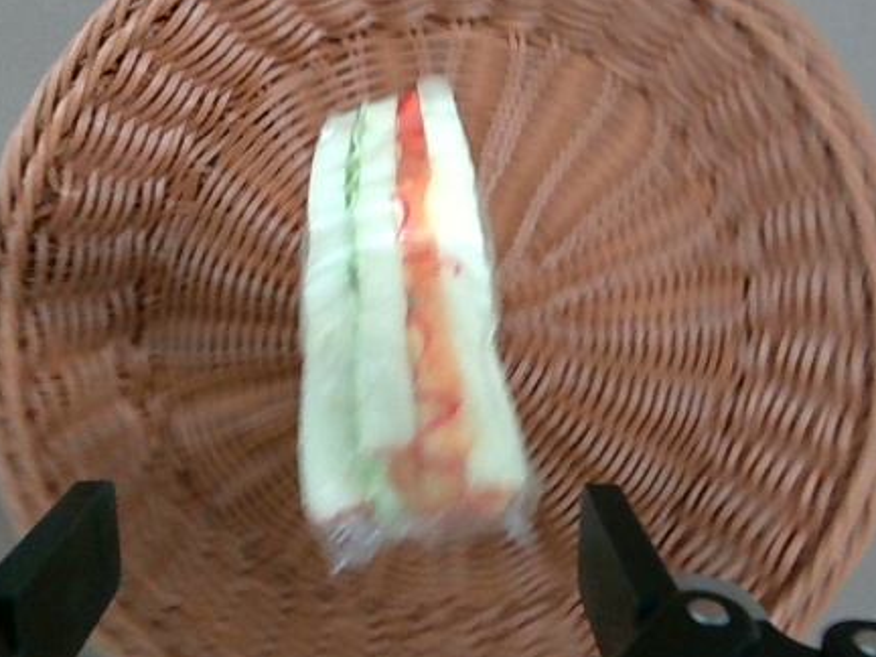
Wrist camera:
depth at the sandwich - 187 mm.
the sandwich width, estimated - 50 mm.
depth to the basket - 251 mm.
